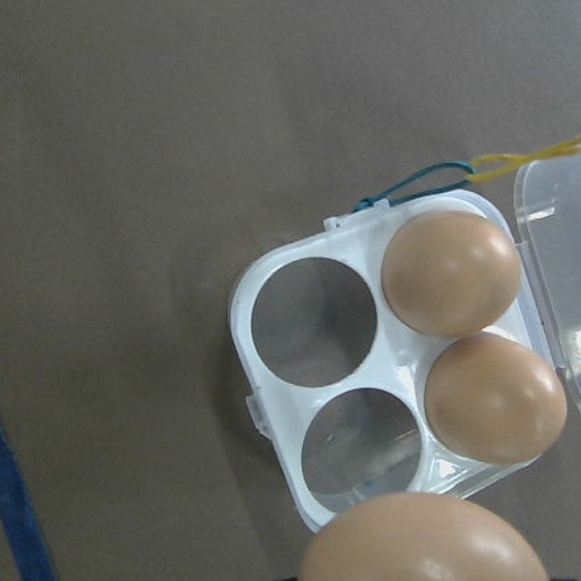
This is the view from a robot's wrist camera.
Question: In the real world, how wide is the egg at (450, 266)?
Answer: 4.4 cm

